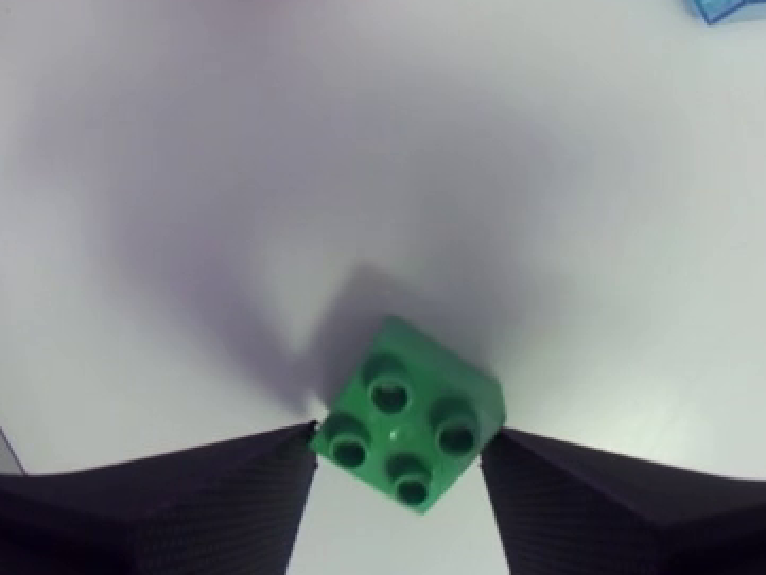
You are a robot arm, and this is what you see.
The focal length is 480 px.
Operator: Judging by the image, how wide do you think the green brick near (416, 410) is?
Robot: Approximately 3.5 cm.
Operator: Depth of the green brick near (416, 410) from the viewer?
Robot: Approximately 11.5 cm.
